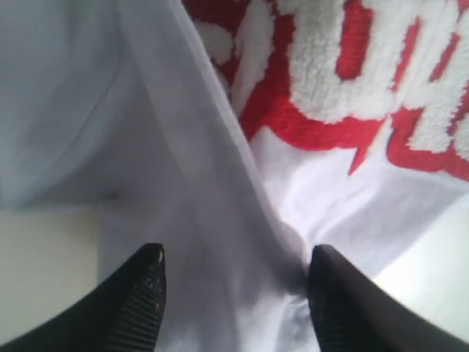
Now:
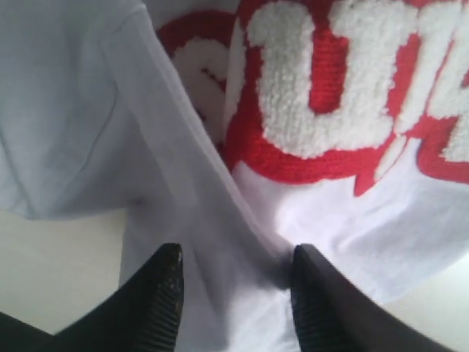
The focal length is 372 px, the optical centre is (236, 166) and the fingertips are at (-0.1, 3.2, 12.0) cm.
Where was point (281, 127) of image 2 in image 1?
[309, 91]
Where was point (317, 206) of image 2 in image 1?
[316, 183]
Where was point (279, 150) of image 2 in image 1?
[304, 115]
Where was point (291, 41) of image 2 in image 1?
[325, 8]
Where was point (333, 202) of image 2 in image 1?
[330, 180]
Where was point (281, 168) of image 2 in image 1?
[302, 134]
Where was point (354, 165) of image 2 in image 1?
[360, 136]
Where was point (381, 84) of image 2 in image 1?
[392, 58]
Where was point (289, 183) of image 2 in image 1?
[308, 150]
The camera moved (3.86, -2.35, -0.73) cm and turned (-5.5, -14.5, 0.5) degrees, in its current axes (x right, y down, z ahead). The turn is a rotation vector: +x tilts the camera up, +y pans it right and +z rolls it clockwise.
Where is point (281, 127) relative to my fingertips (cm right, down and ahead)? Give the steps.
Same point in image 1: (309, 91)
Lens distortion: small
Without the rotation = (309, 91) rotated by (5.5, 14.5, -0.5) degrees = (417, 43)
Parallax in x = 417 - 281 = 136 px
Pixels from centre = 417 - 236 = 181 px
Depth = (focal length * move right - pixels from centre * move ahead) / parallax = (372 * 3.86 - 181 * (-0.73)) / 136 = (1435.92 - (-132.13)) / 136 = 1568.05 / 136 = 11.5 cm
Right of the camera = (x - centre x) * depth / focal length = (281 - 236) * 11.5 / 372 = 1.4 cm
Down from the camera = (y - centre y) * depth / focal length = (127 - 166) * 11.5 / 372 = -1.2 cm
From the fingertips = (right, down, depth) - fingertips = (1.4, -1.2, 11.5) - (-0.1, 3.2, 12.0) = (1.5, -4.4, -0.5) cm
Is that point where the fingertips would close? no
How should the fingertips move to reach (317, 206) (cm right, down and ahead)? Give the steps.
Same point in image 1: (316, 183)
Lens distortion: small
Without the rotation = (316, 183) rotated by (5.5, 14.5, -0.5) degrees = (423, 146)
Parallax in x = 423 - 317 = 106 px
Pixels from centre = 423 - 236 = 187 px
Depth = (focal length * move right - pixels from centre * move ahead) / parallax = (372 * 3.86 - 187 * (-0.73)) / 106 = (1435.92 - (-136.51)) / 106 = 1572.43 / 106 = 14.8 cm
Right of the camera = (x - centre x) * depth / focal length = (317 - 236) * 14.8 / 372 = 3.2 cm
Down from the camera = (y - centre y) * depth / focal length = (206 - 166) * 14.8 / 372 = 1.6 cm
From the fingertips = (right, down, depth) - fingertips = (3.2, 1.6, 14.8) - (-0.1, 3.2, 12.0) = (3.3, -1.6, 2.8) cm
Is that point where the fingertips would close? no
